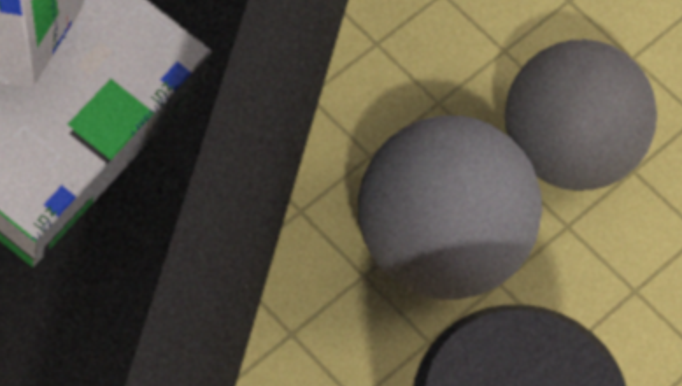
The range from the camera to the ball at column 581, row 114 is 29 inches.
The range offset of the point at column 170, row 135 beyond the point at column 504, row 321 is 6 inches.
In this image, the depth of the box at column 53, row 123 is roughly 27 inches.
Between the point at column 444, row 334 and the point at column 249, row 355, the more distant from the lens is the point at column 249, row 355.
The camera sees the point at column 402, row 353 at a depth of 30 inches.
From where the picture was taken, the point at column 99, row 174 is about 27 inches away.
